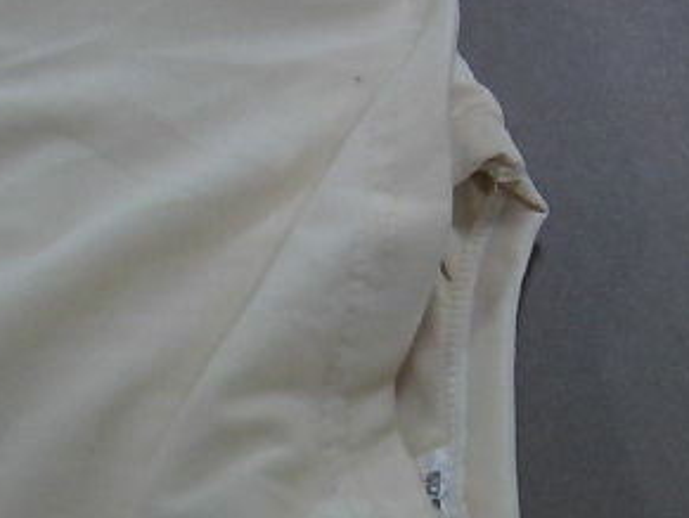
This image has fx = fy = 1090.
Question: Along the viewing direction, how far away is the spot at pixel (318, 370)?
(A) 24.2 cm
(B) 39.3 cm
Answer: A

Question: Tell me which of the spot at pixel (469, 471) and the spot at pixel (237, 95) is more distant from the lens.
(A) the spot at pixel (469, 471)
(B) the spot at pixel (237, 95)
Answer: B

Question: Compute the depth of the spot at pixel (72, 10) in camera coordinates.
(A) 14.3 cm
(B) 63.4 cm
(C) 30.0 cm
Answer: C

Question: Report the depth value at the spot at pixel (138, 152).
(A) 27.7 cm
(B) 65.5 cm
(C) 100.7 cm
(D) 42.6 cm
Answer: A

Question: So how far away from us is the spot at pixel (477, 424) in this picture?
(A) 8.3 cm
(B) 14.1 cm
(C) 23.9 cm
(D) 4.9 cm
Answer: C

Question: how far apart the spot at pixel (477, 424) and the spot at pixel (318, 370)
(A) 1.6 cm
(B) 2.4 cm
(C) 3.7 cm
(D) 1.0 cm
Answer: C

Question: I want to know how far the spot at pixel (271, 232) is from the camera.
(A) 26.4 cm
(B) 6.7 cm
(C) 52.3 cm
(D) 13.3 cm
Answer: A

